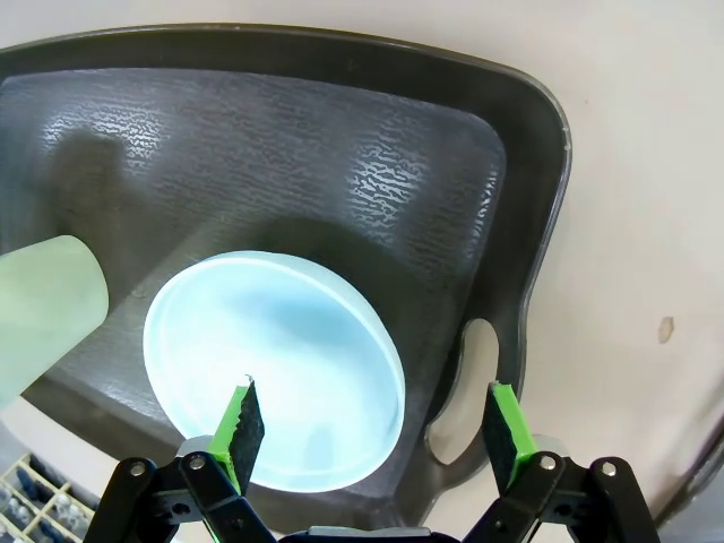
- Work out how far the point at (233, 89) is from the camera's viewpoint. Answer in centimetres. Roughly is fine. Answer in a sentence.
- The camera sees the point at (233, 89) at a depth of 17 centimetres.
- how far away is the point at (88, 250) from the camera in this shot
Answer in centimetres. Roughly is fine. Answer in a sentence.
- The point at (88, 250) lies at roughly 22 centimetres from the camera.
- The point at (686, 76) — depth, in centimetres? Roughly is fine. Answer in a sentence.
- From the viewpoint of this photo, the point at (686, 76) is 13 centimetres away.
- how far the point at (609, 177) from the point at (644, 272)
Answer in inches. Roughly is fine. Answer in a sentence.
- A straight line from the point at (609, 177) to the point at (644, 272) would be 2 inches long.
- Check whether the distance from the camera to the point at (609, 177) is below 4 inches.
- no
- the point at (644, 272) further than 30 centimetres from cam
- no
